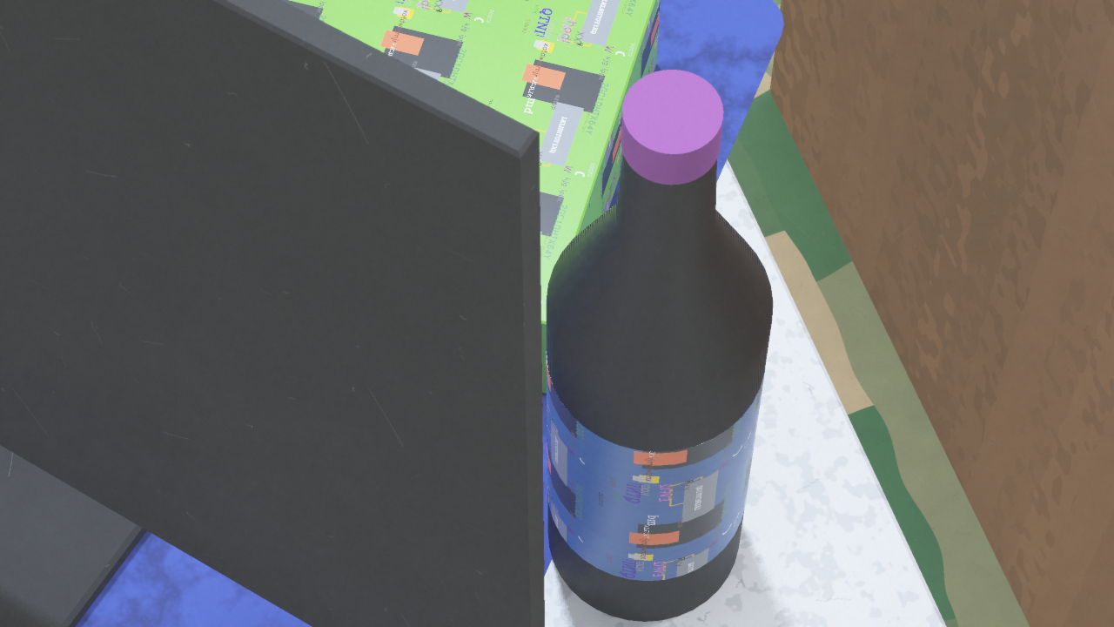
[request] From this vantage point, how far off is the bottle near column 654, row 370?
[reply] 85.3 cm
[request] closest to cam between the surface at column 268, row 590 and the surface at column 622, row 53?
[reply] The surface at column 268, row 590
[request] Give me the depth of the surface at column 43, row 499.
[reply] 103.9 cm
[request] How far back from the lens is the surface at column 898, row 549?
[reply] 103.9 cm
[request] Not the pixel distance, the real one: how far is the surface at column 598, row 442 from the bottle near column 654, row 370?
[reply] 5.6 cm
